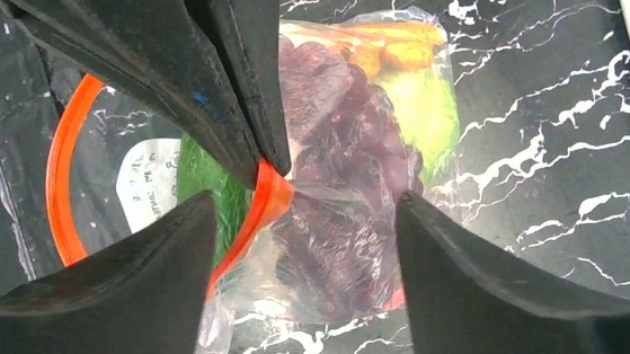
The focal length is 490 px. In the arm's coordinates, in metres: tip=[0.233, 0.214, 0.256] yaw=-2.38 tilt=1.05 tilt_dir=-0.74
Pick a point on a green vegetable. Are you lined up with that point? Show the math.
Green vegetable: pixel (202, 175)
Spot straight below the gripper: (322, 204)
Error right in the image ≈ -0.048 m
Error up in the image ≈ 0.012 m
Image right, in the arm's axes = (cos(yaw), sin(yaw)) = (cos(-2.38), sin(-2.38)) = (-0.724, -0.690)
Image up, in the arm's axes = (-sin(yaw), cos(yaw)) = (0.690, -0.724)
Move = error right × image right + error up × image up = -0.048 × (-0.724, -0.690) + 0.012 × (0.690, -0.724) = (0.043, 0.024) m
Goal = tip + move = (0.233, 0.214) + (0.043, 0.024) = (0.276, 0.238) m
Length of the move = √(0.043² + 0.024²) = 0.049 m
Lined up (within 0.02 m)? 0.049 ≥ 0.02, so no
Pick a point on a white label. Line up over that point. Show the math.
White label: pixel (149, 166)
Spot straight below the gripper: (322, 204)
Error right in the image ≈ -0.155 m
Error up in the image ≈ 0.037 m
Image right, in the arm's axes = (cos(yaw), sin(yaw)) = (cos(-2.38), sin(-2.38)) = (-0.724, -0.690)
Image up, in the arm's axes = (-sin(yaw), cos(yaw)) = (0.690, -0.724)
Move = error right × image right + error up × image up = -0.155 × (-0.724, -0.690) + 0.037 × (0.690, -0.724) = (0.138, 0.080) m
Goal = tip + move = (0.233, 0.214) + (0.138, 0.080) = (0.371, 0.294) m
Length of the move = √(0.138² + 0.080²) = 0.160 m
Lined up before the move (within 0.02 m)? 0.160 ≥ 0.02, so no
